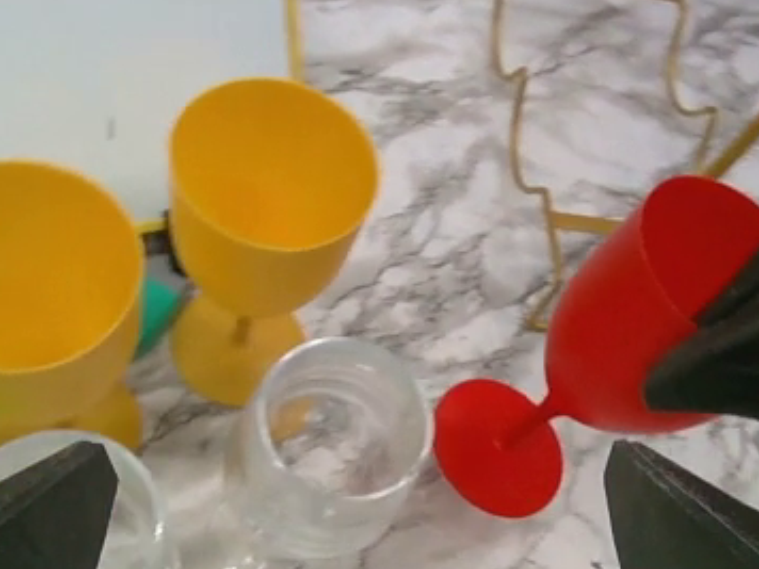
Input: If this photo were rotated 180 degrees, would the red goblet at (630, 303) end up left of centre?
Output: yes
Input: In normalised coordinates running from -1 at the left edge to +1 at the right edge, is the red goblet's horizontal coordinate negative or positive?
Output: positive
